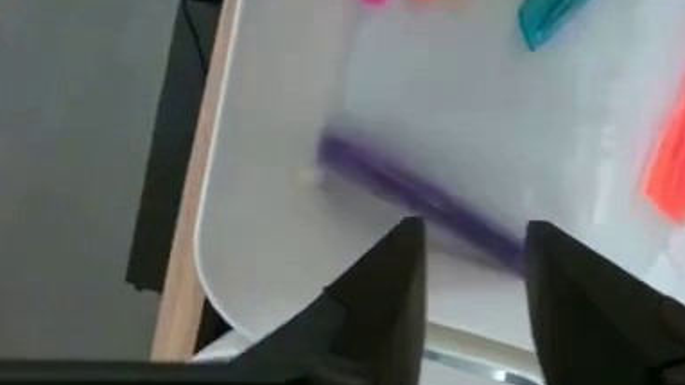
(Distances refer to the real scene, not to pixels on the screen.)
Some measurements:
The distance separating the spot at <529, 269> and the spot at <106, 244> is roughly 1.320m.
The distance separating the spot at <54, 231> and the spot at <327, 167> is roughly 1.296m.
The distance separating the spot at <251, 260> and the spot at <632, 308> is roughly 0.097m.
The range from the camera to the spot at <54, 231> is 1.341m.
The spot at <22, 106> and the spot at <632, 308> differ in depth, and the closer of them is the spot at <632, 308>.
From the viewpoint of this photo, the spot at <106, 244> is 1.311m away.
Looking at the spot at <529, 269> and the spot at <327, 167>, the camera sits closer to the spot at <529, 269>.
